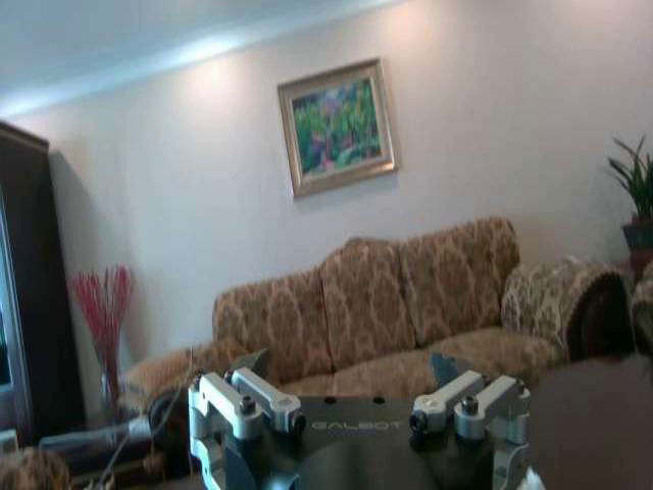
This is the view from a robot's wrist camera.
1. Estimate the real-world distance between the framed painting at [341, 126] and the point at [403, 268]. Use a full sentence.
From the framed painting at [341, 126] to the point at [403, 268] it is 94 cm.
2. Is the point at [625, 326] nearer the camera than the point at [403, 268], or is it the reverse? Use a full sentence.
Between the point at [625, 326] and the point at [403, 268], the lens is nearest to the point at [625, 326].
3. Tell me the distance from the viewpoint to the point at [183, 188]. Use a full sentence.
In camera coordinates, the point at [183, 188] has a depth of 254 cm.
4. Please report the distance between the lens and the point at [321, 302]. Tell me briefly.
The point at [321, 302] sits 220 cm from the camera.
